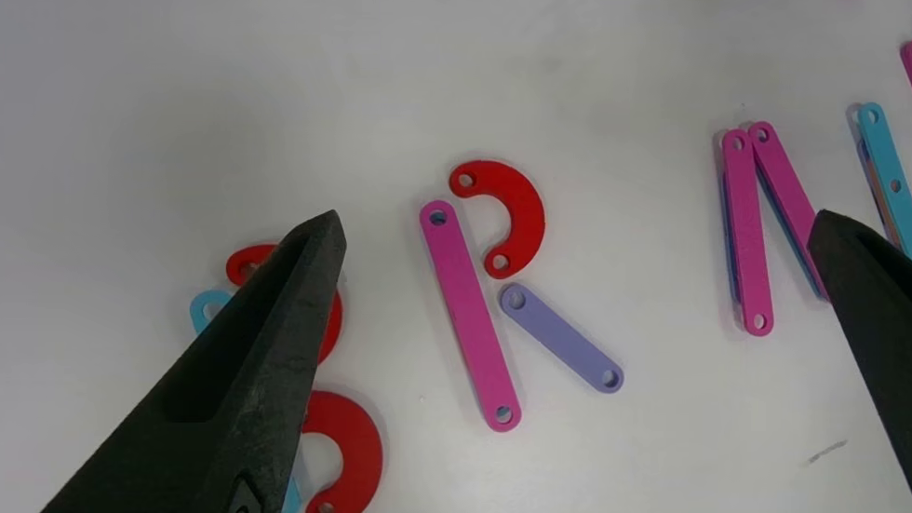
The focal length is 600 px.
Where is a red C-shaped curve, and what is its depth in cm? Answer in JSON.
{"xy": [485, 177], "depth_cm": 34.4}
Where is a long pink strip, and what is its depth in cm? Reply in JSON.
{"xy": [737, 141], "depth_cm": 38.4}
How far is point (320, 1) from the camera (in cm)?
33.7
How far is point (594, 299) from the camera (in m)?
0.357
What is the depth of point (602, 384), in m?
0.348
